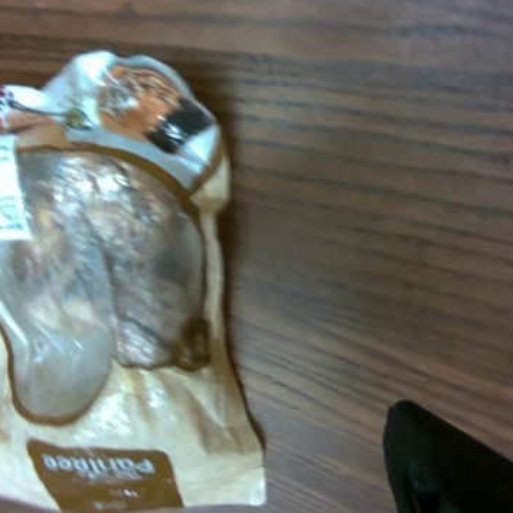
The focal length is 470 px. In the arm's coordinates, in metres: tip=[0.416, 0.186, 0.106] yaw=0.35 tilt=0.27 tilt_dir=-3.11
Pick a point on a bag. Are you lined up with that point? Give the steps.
Bag: at (62, 176)
Where the gripper would land: (264, 247)
Gap right in the picture ≈ -0.071 m
Gap up in the picture ≈ 0.033 m
Picture right, in the arm's axes = (cos(yaw), sin(yaw)) = (cos(0.35), sin(0.35)) = (0.939, 0.343)
Picture up, in the arm's axes = (-sin(yaw), cos(yaw)) = (-0.343, 0.939)
Move = gap right * picture right + gap up * picture up = -0.071 * (0.939, 0.343) + 0.033 * (-0.343, 0.939) = (-0.078, 0.007) m
Goal = tip + move = (0.416, 0.186) + (-0.078, 0.007) = (0.338, 0.193) m
Length of the move = sqrt((-0.078)^2 + 0.007^2) = 0.078 m
Lined up (within 0.02 m)? 0.078 >= 0.02, so no
